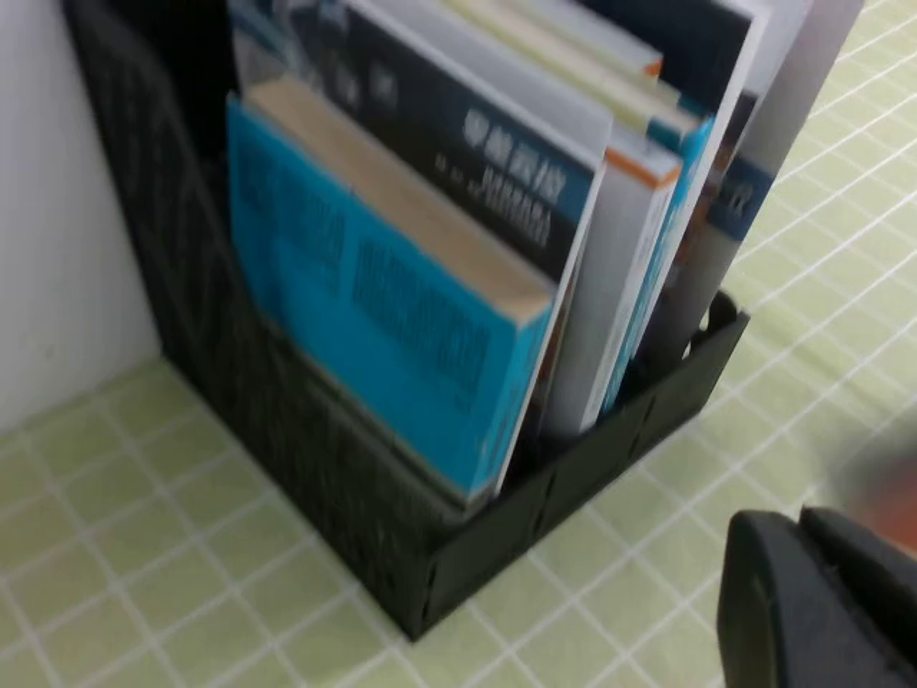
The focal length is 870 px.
Prompt: Check whether the width of the book at (377, 275) is under 400 millimeters.
Response: Yes.

